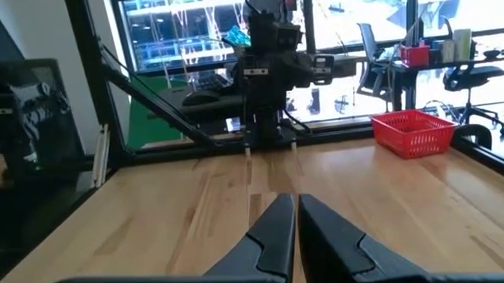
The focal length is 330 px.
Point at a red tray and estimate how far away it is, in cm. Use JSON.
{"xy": [416, 134], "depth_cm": 59.7}
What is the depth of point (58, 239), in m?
0.482
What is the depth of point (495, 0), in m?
2.841
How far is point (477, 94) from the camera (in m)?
3.256
